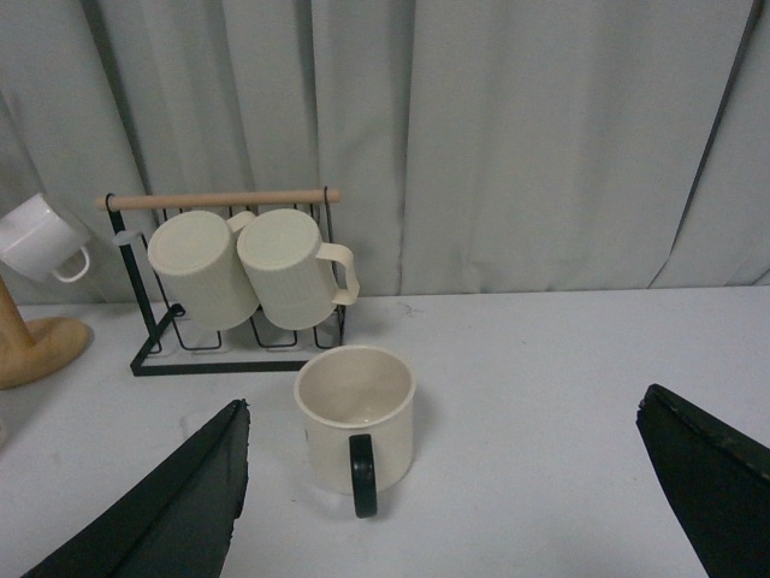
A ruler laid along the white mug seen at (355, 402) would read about 13 centimetres.
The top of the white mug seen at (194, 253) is 17 centimetres above the tabletop.
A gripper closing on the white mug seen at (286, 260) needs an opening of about 9 centimetres.
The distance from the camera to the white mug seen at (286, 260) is 42 centimetres.
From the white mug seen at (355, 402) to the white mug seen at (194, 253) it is 20 centimetres.
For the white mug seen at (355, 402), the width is 8 centimetres.
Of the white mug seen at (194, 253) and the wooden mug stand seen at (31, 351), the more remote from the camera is the wooden mug stand.
